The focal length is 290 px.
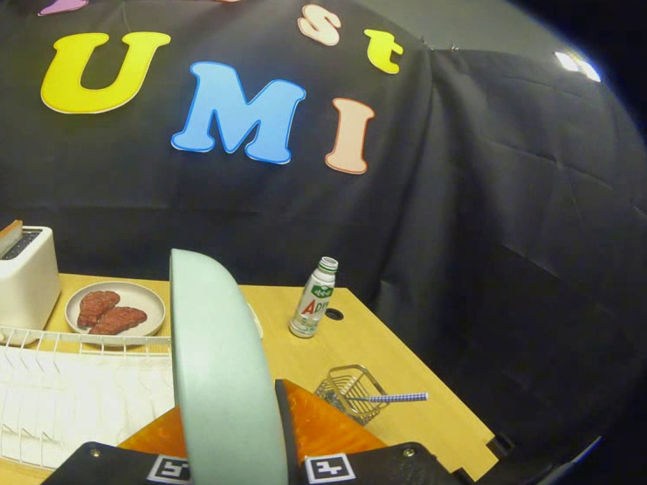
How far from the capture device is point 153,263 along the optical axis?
0.669 meters

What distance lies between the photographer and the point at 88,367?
0.281 m

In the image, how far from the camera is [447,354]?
91.7 cm

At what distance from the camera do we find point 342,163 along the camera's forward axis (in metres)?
0.913

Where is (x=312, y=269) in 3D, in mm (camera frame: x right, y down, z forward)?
(-38, 110, 999)

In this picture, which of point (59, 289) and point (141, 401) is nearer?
point (141, 401)

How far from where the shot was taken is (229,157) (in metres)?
0.698

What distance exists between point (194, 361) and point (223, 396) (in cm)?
1.4

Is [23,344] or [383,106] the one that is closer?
[23,344]

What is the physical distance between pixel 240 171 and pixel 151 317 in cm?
48.7

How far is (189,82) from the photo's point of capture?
1.831ft

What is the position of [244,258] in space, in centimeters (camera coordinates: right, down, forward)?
(-23.7, 5.4, 83.3)

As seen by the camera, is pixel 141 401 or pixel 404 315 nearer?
pixel 141 401

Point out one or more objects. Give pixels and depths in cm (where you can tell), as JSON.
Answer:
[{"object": "white dish rack", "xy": [41, 391], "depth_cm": 18.8}, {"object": "wire basket", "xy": [350, 389]}, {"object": "pale green plate", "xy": [223, 391], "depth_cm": 6.3}, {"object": "wooden table", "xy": [434, 418], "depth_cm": 41.4}, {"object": "spoon", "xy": [398, 398]}]

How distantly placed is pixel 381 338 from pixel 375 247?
52.0 cm

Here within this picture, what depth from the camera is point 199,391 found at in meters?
0.060

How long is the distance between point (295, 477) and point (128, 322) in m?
0.504

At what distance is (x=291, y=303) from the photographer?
72.9 cm
